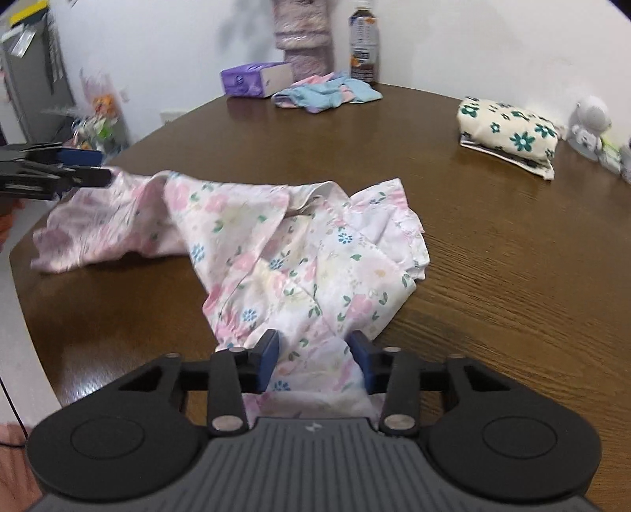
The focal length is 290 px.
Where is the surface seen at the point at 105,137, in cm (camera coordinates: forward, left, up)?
(129.5, 124.8, 76.9)

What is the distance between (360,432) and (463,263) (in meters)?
0.20

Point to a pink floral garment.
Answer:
(276,252)

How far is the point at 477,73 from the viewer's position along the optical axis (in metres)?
0.47

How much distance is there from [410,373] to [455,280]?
156 mm

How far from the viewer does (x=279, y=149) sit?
374 mm

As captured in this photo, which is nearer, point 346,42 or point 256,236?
point 256,236

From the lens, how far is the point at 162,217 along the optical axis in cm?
21.9

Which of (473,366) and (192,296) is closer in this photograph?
(473,366)

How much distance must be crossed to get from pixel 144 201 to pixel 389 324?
0.21 m

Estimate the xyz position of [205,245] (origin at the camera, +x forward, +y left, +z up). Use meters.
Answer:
(0.168, 0.066, 0.013)

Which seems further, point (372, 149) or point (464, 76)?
point (464, 76)

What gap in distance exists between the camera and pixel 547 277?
201mm

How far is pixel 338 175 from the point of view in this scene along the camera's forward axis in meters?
0.32

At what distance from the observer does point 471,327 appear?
182mm

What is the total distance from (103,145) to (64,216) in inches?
64.46

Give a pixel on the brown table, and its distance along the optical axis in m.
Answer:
[493,256], 0.222 m

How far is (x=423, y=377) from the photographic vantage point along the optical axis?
8.4 cm

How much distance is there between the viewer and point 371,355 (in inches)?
3.72

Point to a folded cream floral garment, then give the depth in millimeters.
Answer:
[509, 134], 300 millimeters
